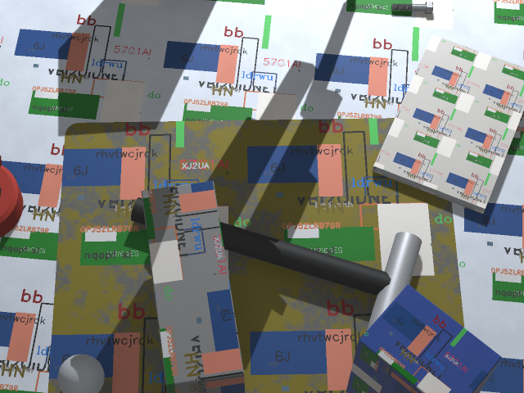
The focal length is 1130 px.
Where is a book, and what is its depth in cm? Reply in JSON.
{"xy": [454, 124], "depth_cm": 117.6}
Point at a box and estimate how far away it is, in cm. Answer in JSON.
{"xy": [192, 291], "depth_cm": 87.1}
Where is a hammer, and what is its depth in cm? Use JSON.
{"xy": [325, 262], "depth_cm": 109.3}
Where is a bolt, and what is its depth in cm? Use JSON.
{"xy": [414, 7], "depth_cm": 124.5}
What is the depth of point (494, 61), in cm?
121.0
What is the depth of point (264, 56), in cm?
122.7
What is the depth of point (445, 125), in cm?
117.5
